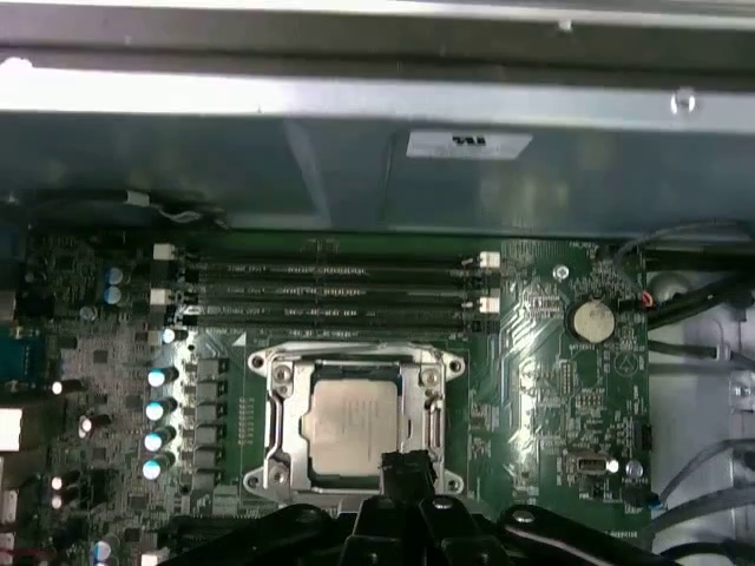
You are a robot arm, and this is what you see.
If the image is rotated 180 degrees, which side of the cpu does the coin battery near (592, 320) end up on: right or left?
left
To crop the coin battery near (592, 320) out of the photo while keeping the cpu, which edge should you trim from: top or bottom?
top
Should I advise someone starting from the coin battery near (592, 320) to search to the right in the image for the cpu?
no
